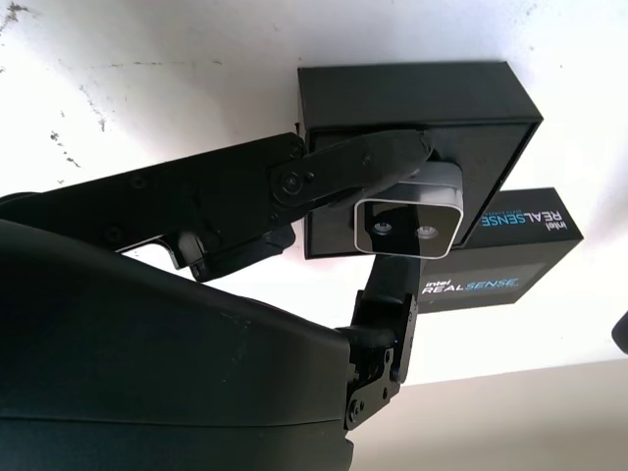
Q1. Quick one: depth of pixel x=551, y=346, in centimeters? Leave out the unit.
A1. 59.1

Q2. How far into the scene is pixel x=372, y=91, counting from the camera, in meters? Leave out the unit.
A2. 0.143

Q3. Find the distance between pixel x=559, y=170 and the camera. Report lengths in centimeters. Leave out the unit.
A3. 22.6

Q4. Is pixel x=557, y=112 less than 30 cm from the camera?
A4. Yes

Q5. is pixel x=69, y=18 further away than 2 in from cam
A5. Yes

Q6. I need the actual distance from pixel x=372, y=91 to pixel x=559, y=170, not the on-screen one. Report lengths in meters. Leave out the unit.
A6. 0.148

